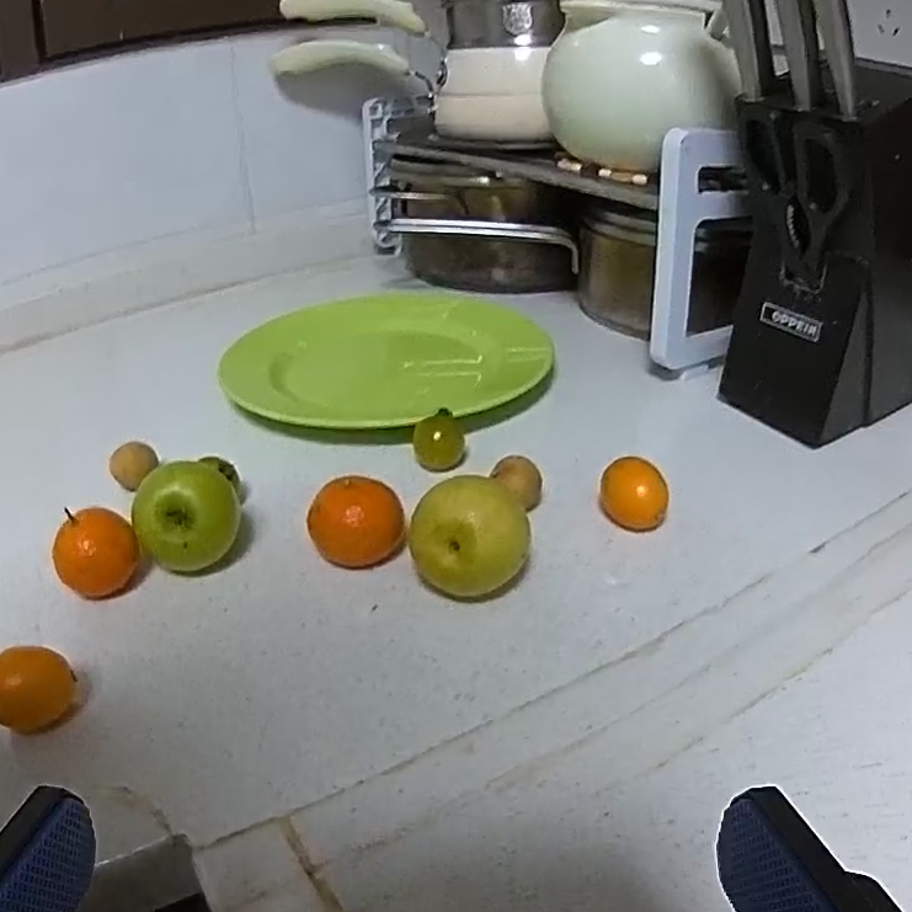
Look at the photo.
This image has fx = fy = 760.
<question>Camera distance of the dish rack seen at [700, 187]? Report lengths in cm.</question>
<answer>About 41.4 centimeters.</answer>
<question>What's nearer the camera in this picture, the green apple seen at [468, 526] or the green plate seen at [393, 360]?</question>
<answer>The green apple.</answer>
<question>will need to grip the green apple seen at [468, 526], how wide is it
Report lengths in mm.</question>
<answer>About 49 millimeters.</answer>
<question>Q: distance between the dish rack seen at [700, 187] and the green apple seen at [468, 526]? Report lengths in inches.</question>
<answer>About 11.8 inches.</answer>
